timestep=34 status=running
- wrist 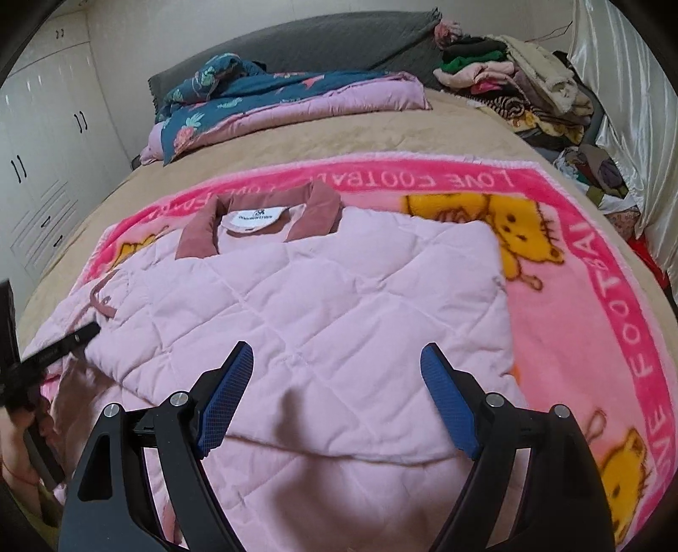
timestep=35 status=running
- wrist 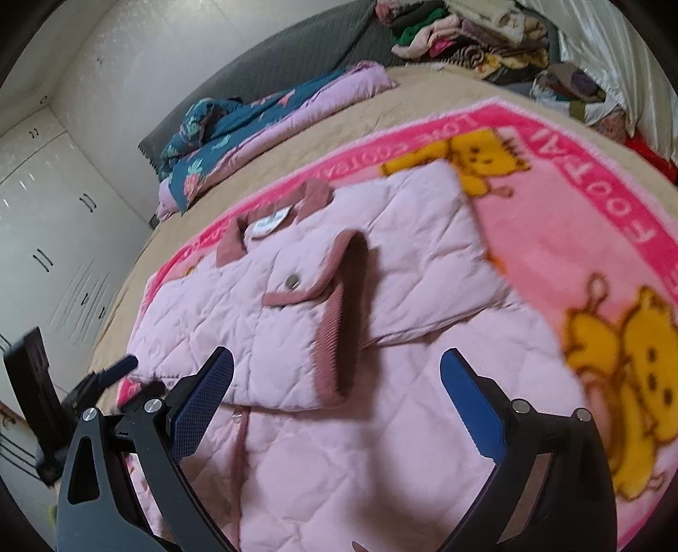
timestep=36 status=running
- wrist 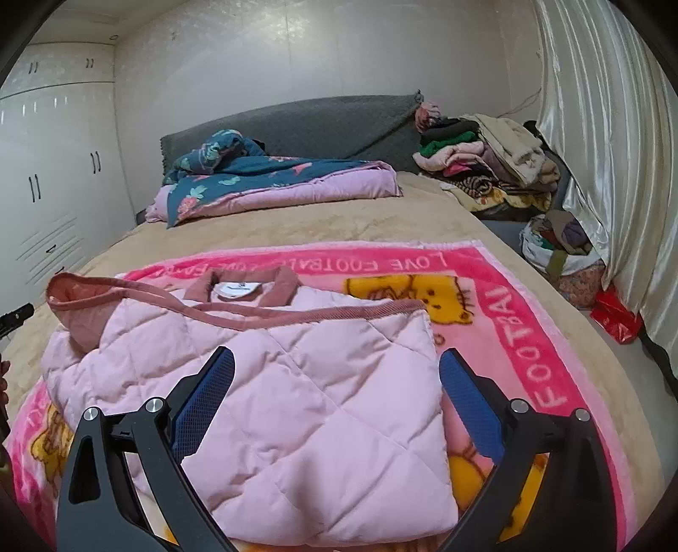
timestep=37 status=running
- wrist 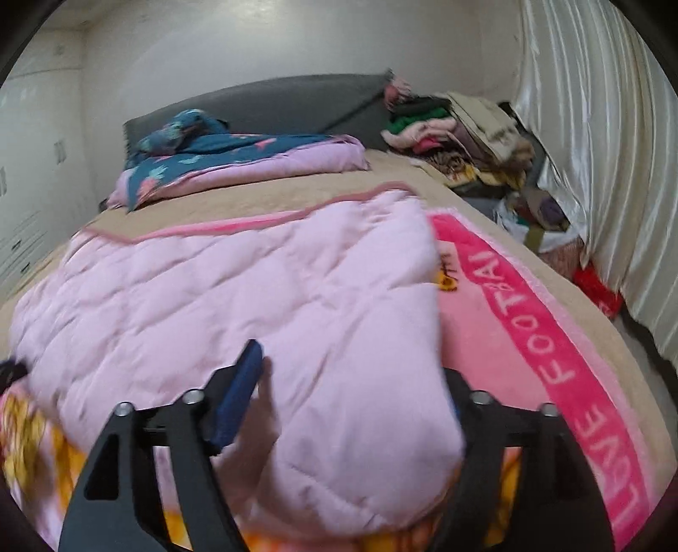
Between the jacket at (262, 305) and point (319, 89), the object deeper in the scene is point (319, 89).
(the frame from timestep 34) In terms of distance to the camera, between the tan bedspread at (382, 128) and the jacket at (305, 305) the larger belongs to the tan bedspread.
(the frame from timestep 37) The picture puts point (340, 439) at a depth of 9 centimeters.
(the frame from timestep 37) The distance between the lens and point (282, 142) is 109 centimeters.
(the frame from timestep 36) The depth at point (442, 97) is 162 centimeters.
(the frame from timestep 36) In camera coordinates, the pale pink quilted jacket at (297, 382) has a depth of 19 centimeters.
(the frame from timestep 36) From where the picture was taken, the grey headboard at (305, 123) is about 167 centimeters away.
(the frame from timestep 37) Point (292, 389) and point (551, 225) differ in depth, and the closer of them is point (292, 389).
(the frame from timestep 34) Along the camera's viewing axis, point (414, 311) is 17 centimeters out.
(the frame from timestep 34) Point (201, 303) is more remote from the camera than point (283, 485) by 6 centimeters.
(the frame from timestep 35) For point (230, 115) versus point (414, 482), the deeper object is point (230, 115).
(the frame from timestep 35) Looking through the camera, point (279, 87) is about 140 centimeters away.
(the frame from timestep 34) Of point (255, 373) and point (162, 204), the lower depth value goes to point (255, 373).
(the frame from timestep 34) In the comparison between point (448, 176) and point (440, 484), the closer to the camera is point (440, 484).
